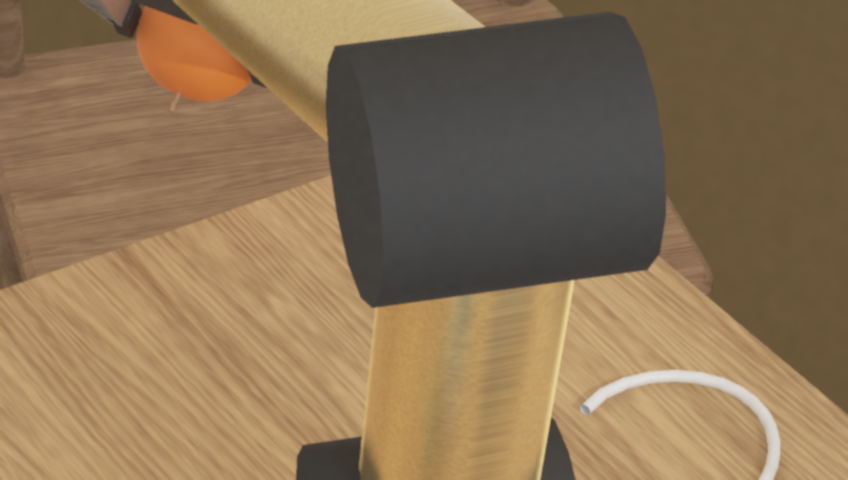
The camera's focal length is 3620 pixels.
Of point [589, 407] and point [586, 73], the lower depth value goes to point [586, 73].
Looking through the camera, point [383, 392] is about 1.21 meters away.
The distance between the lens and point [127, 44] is 2.62 meters.
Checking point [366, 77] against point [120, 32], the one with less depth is point [366, 77].
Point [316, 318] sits 1.71 meters from the camera.
